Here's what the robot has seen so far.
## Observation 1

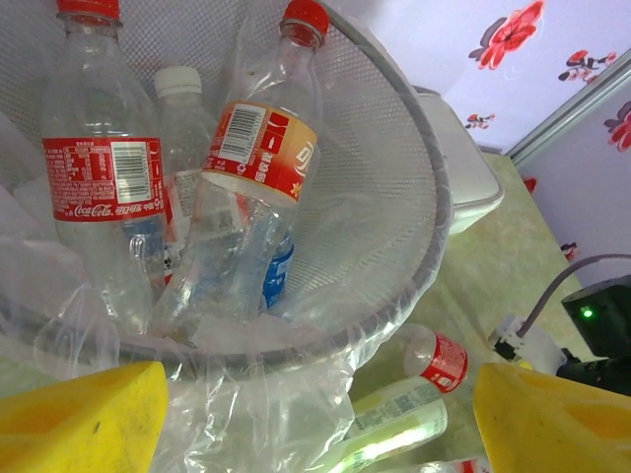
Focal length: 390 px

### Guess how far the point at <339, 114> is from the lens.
Approx. 27.5 centimetres.

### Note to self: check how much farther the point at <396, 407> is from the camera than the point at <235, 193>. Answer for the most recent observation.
Approx. 16.0 centimetres.

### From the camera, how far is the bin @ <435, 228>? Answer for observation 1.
Approx. 20.0 centimetres.

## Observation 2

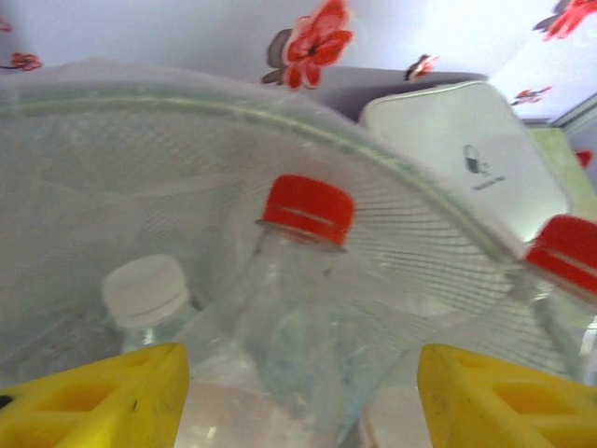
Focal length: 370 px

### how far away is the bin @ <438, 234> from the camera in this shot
Approx. 12.1 centimetres.

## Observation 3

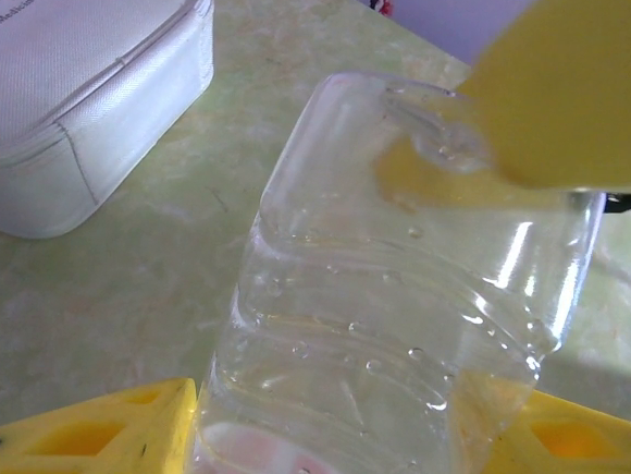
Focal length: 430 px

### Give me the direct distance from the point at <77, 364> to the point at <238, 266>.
Approx. 12.5 centimetres.

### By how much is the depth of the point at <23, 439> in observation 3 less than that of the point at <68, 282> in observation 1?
4.5 centimetres.

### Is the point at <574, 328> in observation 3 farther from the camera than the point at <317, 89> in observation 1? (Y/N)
Y.

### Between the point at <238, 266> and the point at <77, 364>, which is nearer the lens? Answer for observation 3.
The point at <77, 364>.

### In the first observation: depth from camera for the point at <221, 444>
Approx. 12.1 centimetres.

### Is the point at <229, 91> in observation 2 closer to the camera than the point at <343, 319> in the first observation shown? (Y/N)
Y.

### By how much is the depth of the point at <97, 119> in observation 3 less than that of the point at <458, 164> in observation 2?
13.7 centimetres.

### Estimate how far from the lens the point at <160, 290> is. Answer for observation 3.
Approx. 30.8 centimetres.

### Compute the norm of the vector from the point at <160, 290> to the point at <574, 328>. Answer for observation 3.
Approx. 34.0 centimetres.

